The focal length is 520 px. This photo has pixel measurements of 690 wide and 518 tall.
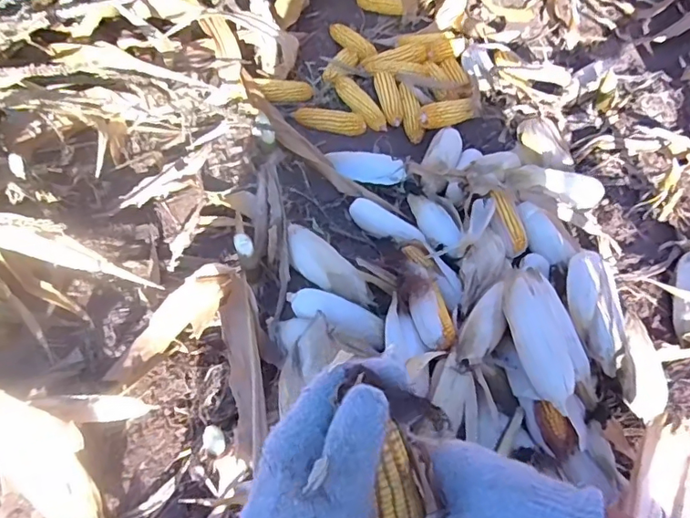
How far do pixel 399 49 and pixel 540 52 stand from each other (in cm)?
40.4

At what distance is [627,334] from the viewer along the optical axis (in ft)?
2.665

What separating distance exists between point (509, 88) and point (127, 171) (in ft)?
2.932

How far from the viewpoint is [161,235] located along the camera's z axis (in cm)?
105.6

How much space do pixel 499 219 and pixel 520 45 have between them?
0.701 meters

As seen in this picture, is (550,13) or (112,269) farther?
(550,13)

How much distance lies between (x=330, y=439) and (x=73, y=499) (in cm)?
61.7

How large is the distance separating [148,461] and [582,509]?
675mm

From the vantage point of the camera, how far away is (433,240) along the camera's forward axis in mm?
994

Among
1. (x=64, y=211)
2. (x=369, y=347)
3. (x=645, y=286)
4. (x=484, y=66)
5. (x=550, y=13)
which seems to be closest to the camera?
(x=369, y=347)

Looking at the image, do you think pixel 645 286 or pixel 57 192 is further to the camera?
pixel 57 192

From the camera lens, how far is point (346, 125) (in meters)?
1.217

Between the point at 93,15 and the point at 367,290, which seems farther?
the point at 93,15

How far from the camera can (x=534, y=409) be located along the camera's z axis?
0.754 m

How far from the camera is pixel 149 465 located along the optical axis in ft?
2.611

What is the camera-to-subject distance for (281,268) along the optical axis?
3.020 ft

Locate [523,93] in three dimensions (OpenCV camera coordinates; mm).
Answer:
(420, -389, 1209)

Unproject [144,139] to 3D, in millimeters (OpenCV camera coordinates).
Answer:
(-454, -270, 1213)

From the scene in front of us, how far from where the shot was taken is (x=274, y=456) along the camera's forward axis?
0.295 m

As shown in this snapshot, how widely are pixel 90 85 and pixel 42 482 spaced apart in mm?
818

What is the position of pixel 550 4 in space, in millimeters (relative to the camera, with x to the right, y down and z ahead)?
(620, -769, 1550)

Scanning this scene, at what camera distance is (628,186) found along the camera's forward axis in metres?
1.092

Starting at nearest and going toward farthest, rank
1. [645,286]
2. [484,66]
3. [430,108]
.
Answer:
1. [645,286]
2. [430,108]
3. [484,66]
